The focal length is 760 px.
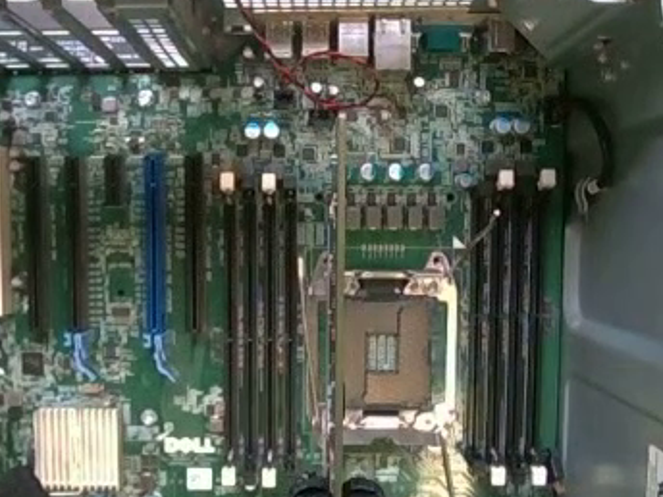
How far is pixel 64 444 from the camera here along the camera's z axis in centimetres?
37.9

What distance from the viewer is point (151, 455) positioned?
388 millimetres

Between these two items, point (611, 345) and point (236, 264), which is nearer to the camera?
point (611, 345)

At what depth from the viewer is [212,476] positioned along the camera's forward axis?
15.37 inches

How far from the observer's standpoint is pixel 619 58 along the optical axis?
1.049 feet

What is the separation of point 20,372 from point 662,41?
33.0cm

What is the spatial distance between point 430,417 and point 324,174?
0.14 metres

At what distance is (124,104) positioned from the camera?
38.6cm

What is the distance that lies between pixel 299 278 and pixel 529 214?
0.392ft

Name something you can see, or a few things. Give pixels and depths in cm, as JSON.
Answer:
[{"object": "motherboard", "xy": [114, 384], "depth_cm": 38.8}]

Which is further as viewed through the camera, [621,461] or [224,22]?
[224,22]

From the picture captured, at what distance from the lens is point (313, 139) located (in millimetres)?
390

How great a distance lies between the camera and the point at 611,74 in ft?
1.09

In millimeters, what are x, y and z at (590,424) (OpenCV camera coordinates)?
(120, 82, 356)

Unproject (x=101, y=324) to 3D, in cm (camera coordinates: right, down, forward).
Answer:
(-12.0, 4.0, 38.7)

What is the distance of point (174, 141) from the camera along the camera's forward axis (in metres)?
0.39

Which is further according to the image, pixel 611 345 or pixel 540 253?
pixel 540 253

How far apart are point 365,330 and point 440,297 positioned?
0.137ft
